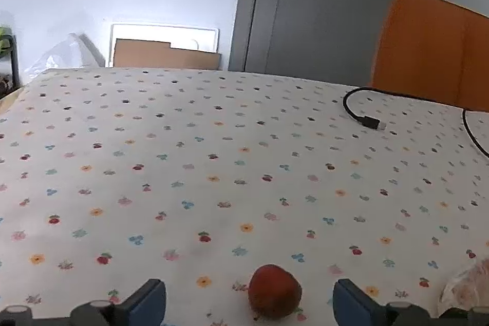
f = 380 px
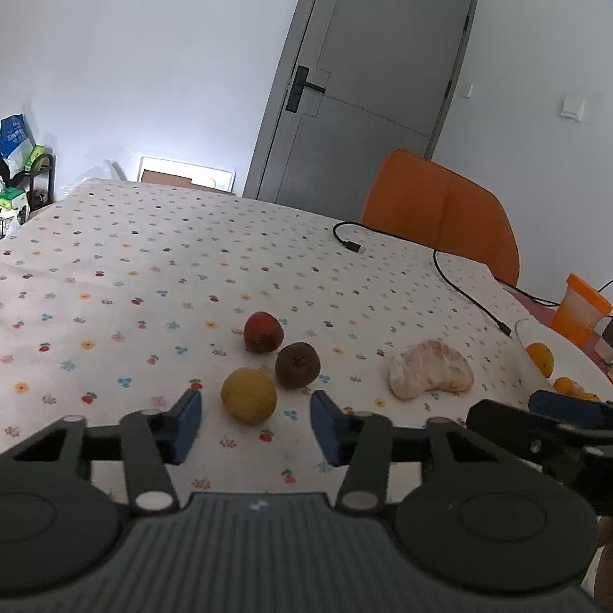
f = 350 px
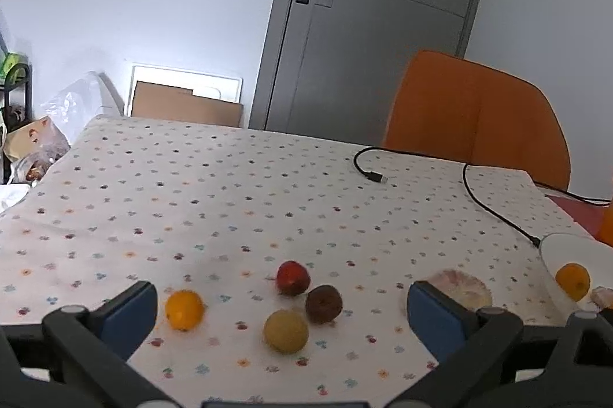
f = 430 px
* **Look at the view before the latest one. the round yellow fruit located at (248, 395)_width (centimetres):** 2.7
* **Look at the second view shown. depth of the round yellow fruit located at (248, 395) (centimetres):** 16.1
